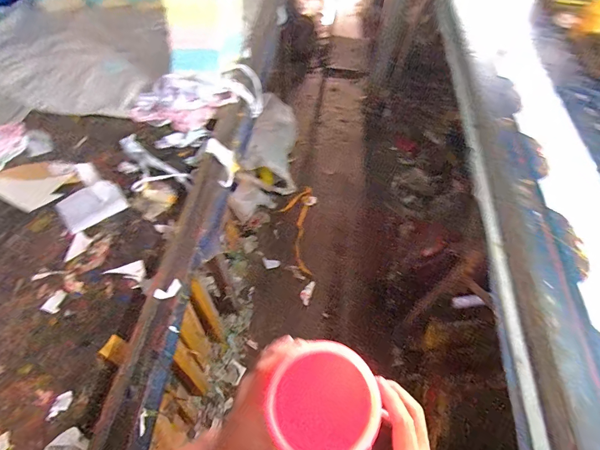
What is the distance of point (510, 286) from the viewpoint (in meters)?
0.672

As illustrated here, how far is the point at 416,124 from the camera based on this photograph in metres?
1.994

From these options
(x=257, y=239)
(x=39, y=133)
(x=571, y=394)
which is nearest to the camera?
(x=571, y=394)

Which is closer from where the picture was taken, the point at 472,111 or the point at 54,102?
the point at 54,102

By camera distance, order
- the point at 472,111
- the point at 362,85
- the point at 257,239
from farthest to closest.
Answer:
the point at 362,85, the point at 257,239, the point at 472,111

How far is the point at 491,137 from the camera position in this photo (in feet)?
2.956

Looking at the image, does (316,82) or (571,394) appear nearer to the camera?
(571,394)

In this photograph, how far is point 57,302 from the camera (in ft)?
1.882

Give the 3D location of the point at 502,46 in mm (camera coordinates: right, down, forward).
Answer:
(766, -678, 1246)

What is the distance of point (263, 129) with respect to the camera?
175.3 cm

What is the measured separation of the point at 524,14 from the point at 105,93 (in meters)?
1.705

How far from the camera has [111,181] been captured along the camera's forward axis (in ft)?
2.343

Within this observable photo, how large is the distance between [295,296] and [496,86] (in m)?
1.133

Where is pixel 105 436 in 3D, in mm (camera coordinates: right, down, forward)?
(-274, 298, 464)

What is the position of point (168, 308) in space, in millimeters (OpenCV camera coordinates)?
(-232, 148, 580)

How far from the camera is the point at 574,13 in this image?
1235 millimetres

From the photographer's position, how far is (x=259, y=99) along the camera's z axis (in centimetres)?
98.0

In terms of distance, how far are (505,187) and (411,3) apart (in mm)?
1626

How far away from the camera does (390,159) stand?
203.7 cm

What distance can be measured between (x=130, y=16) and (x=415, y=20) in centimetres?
159.1

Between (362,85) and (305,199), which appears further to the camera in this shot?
(362,85)

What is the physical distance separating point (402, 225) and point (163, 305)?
60.49 inches

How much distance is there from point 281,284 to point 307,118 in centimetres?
126.9
